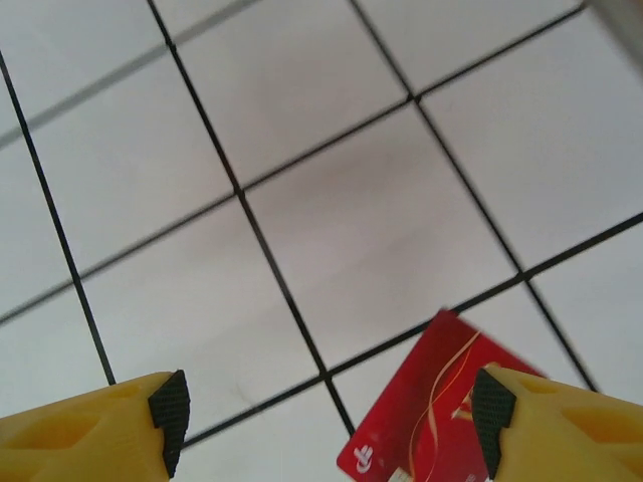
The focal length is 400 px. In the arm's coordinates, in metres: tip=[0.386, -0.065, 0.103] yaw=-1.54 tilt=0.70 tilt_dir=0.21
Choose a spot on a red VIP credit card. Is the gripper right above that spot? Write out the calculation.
Red VIP credit card: pixel (414, 439)
Where the gripper would land: (359, 363)
Gap right in the picture ≈ 0.022 m
Gap up in the picture ≈ -0.032 m
Picture right, in the arm's axes = (cos(yaw), sin(yaw)) = (cos(-1.54), sin(-1.54)) = (0.031, -1.000)
Picture up, in the arm's axes = (-sin(yaw), cos(yaw)) = (1.000, 0.031)
Move = gap right × picture right + gap up × picture up = 0.022 × (0.031, -1.000) + (-0.032) × (1.000, 0.031) = (-0.031, -0.023) m
Goal = tip + move = (0.386, -0.065) + (-0.031, -0.023) = (0.355, -0.088) m
Length of the move = √((-0.031)² + (-0.023)²) = 0.039 m
Lined up (within 0.02 m)? 0.039 ≥ 0.02, so no
